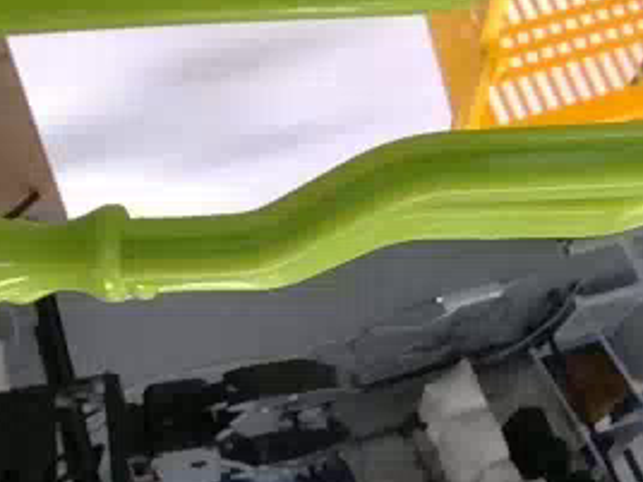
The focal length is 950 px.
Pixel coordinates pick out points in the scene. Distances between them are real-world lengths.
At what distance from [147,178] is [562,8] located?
395 millimetres

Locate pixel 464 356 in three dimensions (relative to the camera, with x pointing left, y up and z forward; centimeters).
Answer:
(-60.7, -49.7, 408.7)

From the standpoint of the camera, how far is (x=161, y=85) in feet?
2.506

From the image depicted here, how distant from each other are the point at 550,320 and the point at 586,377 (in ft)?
1.172

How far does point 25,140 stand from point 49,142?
910 mm

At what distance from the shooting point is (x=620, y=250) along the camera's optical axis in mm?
3681

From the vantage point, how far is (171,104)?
0.789 meters

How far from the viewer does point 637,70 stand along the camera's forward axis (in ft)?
2.286

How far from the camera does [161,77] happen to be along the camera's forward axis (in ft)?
2.489

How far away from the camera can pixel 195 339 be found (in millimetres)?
3092

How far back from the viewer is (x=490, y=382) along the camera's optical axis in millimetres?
4252

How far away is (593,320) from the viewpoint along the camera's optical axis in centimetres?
405.1

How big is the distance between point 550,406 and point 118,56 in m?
3.755

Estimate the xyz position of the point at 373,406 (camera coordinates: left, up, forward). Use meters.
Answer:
(-0.212, -0.698, 3.971)

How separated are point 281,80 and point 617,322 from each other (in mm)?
3597

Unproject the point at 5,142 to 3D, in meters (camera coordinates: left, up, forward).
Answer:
(0.546, 0.170, 1.604)

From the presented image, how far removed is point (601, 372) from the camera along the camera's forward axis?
412.8 centimetres

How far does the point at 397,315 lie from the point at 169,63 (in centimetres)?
278.3
